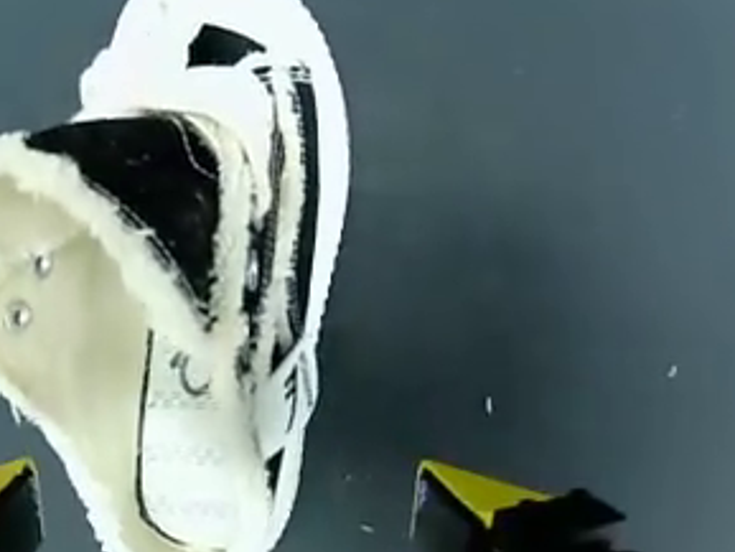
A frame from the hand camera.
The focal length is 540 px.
Pixel column 418, row 451 is how far from pixel column 433, row 199?
a: 11 cm
b: 21 cm
c: 42 cm
-> a
What depth does the camera see pixel column 629, row 532 at?
a: 36 cm
b: 22 cm
-> b
Checking: how far is pixel column 433, row 199 from my camera right now?
a: 23 cm
b: 15 cm
c: 33 cm
-> a
Give me the range from the camera to pixel column 542, row 283.
a: 11 cm
b: 23 cm
-> b
Between pixel column 637, row 403 and pixel column 629, row 532, what's the distance?
a: 10 cm
b: 7 cm
-> b
